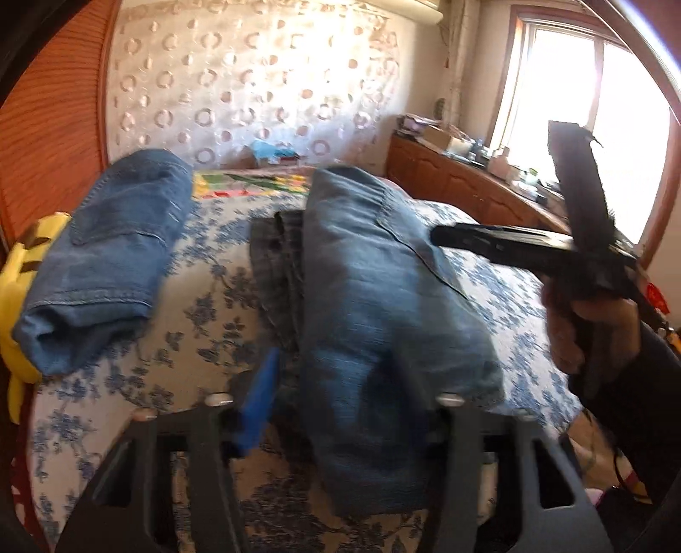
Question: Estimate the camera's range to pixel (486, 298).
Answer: Approximately 28.9 centimeters.

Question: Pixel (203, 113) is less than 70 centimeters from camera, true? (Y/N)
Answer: N.

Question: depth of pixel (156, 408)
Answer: Approximately 13.0 centimeters.

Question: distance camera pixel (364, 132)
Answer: Approximately 184.7 centimeters.

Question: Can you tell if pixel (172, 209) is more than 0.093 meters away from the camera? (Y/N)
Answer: Y.

